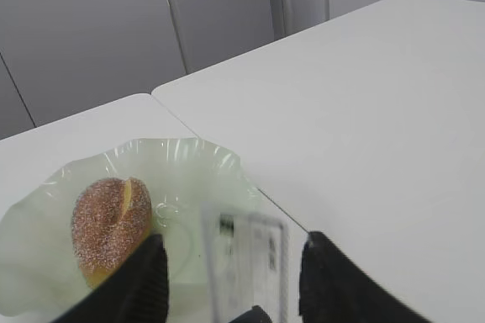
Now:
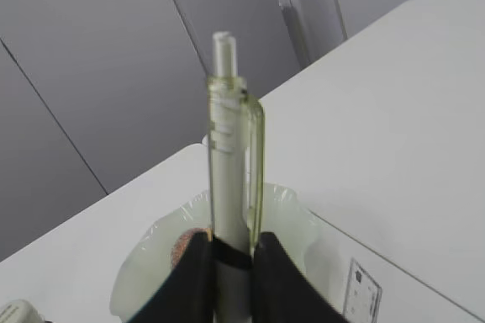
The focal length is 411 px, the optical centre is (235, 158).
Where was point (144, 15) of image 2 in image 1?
out of view
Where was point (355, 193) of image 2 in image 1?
[305, 171]
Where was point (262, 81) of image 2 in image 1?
[233, 47]
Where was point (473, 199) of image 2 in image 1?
[432, 199]
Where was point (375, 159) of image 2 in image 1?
[334, 140]
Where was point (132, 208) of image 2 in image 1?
[54, 147]
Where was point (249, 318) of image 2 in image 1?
moved
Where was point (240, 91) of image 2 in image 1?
moved
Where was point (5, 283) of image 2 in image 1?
out of view
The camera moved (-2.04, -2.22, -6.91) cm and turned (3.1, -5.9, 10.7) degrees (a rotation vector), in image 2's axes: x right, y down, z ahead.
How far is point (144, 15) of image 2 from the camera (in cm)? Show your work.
In image 1: out of view, so can't triangulate
Depth: about 107.6 cm
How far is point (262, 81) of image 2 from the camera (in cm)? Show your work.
In image 1: (233, 47)
Lens distortion: small
With the camera's turn undone = (233, 47) rotated by (-3.1, 5.9, -10.7) degrees = (257, 69)
Shift in y = 69 - 81 = -12 px
Pixels from centre = 69 - 158 = -89 px
Depth = (focal length * move down - pixels from centre * move ahead) / shift = (411 * (-2.22) - (-89) * (-6.91)) / (-12) = (-912.42 - 614.99) / (-12) = -1527.41 / (-12) = 127.3 cm
